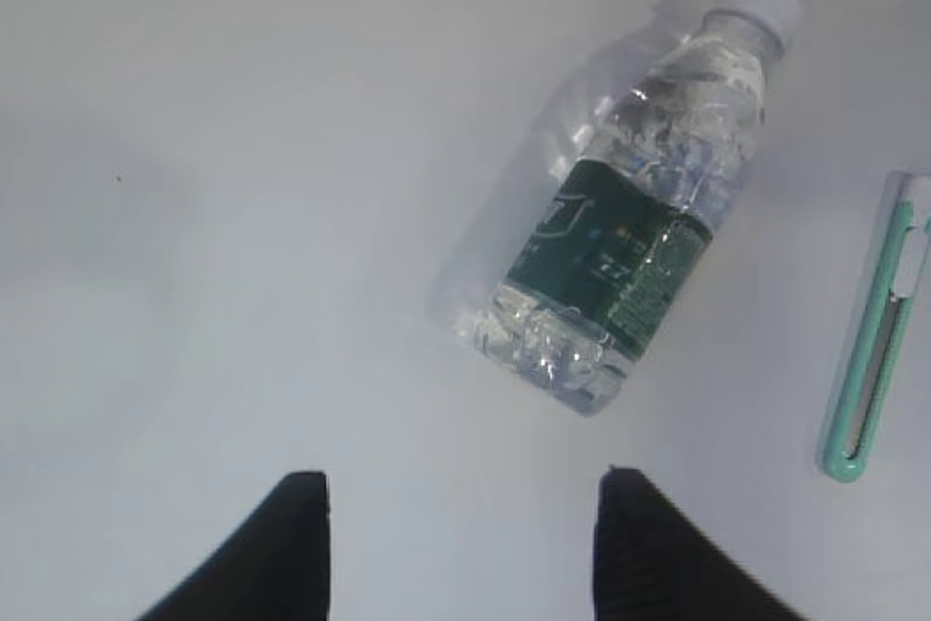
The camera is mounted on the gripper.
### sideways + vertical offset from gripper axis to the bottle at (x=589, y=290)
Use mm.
right: 47, down: 33

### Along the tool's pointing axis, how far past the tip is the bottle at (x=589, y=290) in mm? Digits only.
189

